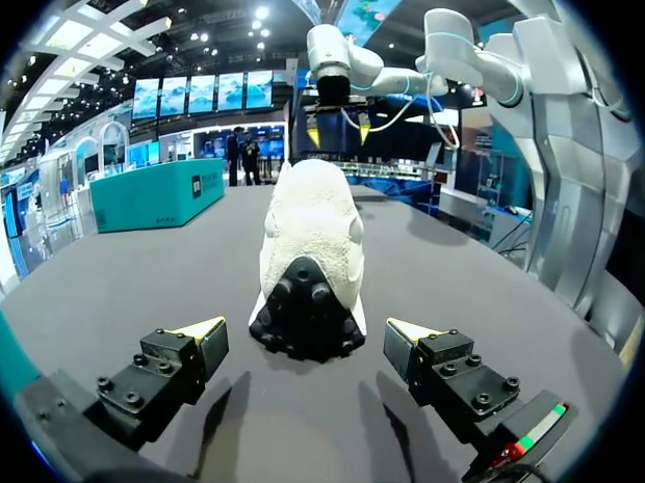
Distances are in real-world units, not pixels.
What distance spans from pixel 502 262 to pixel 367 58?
1.850ft

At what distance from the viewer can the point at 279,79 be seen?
4695 mm

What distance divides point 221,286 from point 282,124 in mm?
6145

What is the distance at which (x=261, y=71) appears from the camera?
4.47 meters

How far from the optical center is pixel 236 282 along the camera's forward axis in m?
0.23

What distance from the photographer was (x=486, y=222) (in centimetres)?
191.9

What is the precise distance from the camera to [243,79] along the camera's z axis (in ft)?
14.59

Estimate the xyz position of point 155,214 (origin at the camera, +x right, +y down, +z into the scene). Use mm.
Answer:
(-360, -60, 375)

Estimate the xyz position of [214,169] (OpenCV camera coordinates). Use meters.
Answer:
(-0.334, -0.225, 0.603)

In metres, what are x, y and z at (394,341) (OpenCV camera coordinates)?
(0.032, 0.044, 0.086)

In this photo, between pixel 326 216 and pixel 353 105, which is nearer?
pixel 326 216

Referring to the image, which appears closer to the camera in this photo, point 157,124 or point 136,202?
point 136,202

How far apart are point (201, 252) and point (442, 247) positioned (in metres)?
0.39

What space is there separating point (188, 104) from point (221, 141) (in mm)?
1526

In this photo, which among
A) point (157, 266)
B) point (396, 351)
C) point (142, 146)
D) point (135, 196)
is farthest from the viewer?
point (142, 146)

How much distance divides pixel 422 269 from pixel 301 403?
0.23 metres

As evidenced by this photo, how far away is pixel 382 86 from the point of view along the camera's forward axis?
21.63 inches

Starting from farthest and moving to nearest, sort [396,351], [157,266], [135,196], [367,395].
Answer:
1. [135,196]
2. [157,266]
3. [367,395]
4. [396,351]

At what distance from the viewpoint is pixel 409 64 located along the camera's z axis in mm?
3467

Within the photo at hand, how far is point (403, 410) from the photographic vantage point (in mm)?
97

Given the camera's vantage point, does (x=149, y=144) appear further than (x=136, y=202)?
Yes

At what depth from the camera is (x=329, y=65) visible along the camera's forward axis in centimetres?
35.7

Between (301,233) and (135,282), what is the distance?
244mm
